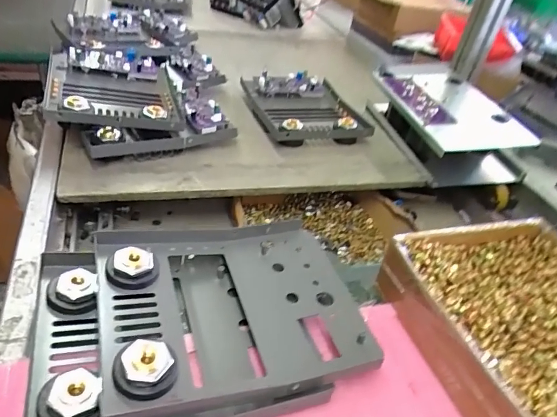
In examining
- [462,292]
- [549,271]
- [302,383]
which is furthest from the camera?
[549,271]

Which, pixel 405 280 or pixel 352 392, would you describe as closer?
pixel 352 392

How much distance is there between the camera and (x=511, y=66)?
78.8 centimetres

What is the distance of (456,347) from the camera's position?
29.9 cm

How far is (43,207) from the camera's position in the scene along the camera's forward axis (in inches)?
16.42

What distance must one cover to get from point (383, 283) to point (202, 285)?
16.5cm

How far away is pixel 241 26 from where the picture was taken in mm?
1079

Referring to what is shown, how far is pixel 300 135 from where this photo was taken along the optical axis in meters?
0.589

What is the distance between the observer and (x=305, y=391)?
27.4 centimetres

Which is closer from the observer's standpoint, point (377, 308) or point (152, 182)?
point (377, 308)

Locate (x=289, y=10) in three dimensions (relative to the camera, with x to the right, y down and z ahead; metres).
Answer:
(0.027, -0.473, 1.021)

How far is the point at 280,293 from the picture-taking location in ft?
1.134

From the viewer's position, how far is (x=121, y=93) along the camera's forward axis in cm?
58.0

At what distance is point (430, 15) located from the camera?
2.892 feet

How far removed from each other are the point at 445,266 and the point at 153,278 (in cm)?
23.4

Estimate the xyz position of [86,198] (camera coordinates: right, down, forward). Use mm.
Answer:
(-204, -11, 455)

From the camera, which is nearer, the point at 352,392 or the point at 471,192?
the point at 352,392

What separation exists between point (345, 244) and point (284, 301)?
231 mm

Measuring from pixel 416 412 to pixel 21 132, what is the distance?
0.614m

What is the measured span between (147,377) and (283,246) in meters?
0.172

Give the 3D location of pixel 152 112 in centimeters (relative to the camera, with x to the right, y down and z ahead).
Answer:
(-15.4, -11.8, 52.2)

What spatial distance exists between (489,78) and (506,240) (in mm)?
435

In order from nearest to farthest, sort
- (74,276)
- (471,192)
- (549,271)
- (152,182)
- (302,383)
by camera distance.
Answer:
(302,383), (74,276), (549,271), (152,182), (471,192)
